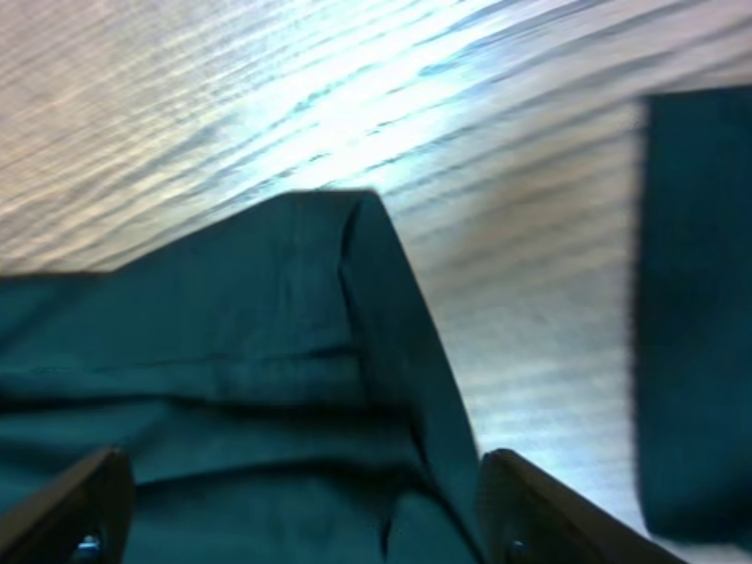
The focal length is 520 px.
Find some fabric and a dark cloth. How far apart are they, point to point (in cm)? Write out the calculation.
Fabric: at (238, 358), depth: about 21.8 cm
Dark cloth: at (728, 253), depth: about 16.1 cm
Gap across the image: about 16.6 cm
Depth gap = 21.8 - 16.1 = 5.7 cm
Total distance = sqrt(gap across the image^2 + depth gap^2) = sqrt(16.6^2 + 5.7^2) = 17.6 cm
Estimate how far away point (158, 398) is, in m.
0.234
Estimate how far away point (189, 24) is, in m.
0.187
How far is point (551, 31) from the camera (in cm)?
15.9
